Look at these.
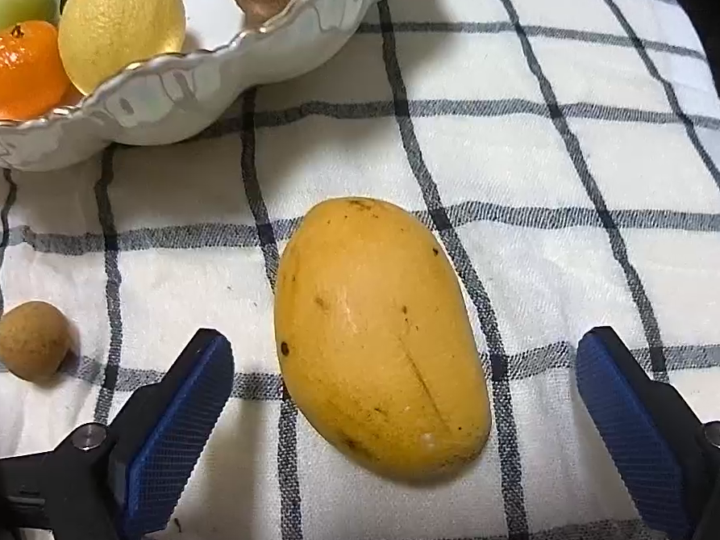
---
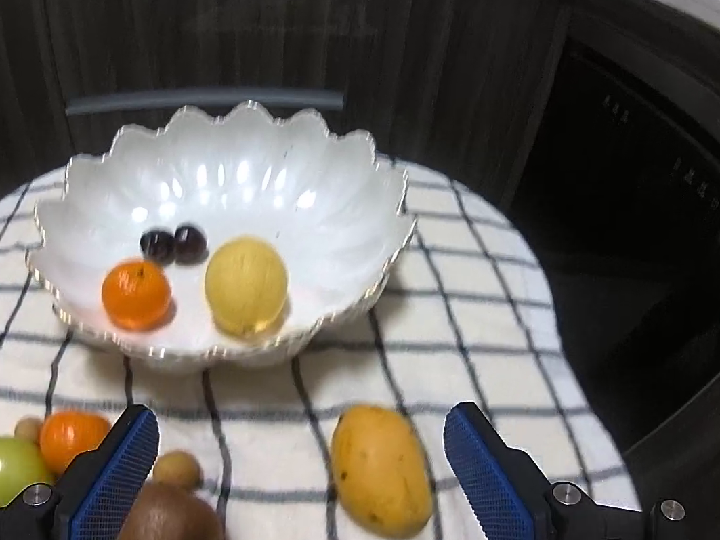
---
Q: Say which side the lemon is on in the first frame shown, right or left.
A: left
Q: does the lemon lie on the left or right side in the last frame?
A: left
